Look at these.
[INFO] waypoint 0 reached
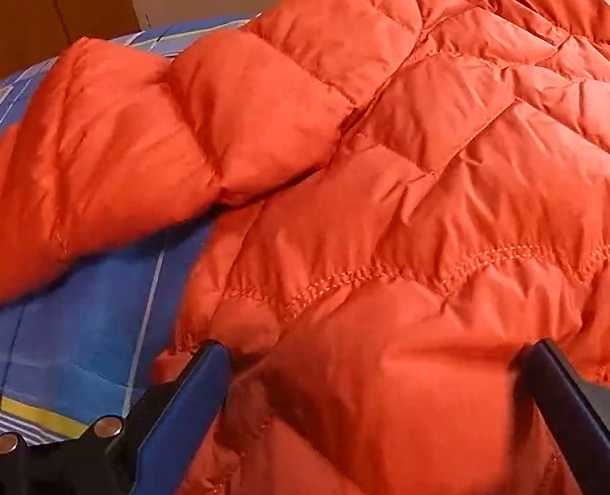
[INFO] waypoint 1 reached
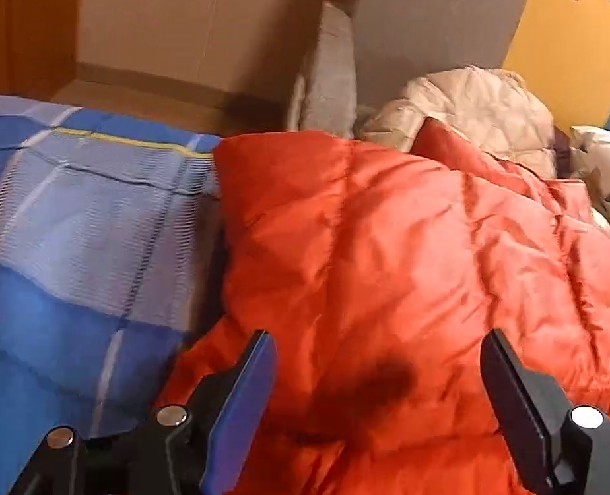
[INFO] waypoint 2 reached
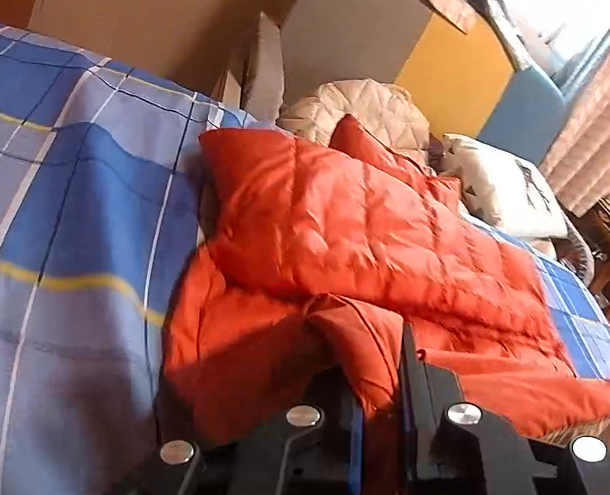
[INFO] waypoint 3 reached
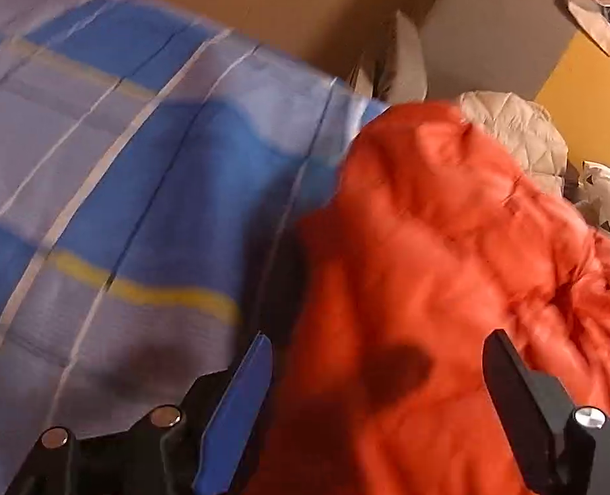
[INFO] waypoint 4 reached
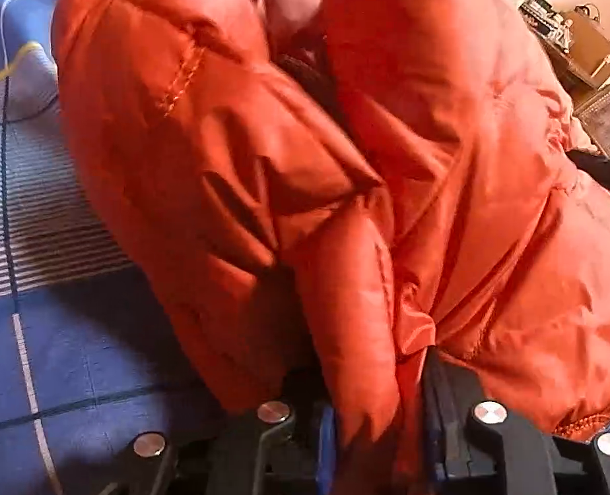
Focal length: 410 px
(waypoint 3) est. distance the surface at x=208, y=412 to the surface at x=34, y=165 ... 205 mm.
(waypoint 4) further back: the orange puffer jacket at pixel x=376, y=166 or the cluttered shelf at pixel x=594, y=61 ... The cluttered shelf.
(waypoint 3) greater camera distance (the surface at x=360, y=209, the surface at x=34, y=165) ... The surface at x=34, y=165.
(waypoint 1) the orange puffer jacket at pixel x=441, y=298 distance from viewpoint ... 170 mm.
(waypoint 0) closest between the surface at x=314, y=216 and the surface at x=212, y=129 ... The surface at x=314, y=216.
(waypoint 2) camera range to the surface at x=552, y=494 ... 57 mm.
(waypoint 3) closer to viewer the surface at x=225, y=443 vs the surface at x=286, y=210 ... The surface at x=225, y=443.
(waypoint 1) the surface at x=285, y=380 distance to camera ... 162 mm.
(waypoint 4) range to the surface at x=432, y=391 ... 79 mm.
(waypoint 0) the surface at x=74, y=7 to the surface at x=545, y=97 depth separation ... 759 mm.
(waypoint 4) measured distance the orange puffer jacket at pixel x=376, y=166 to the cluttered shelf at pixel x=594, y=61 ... 2418 mm.
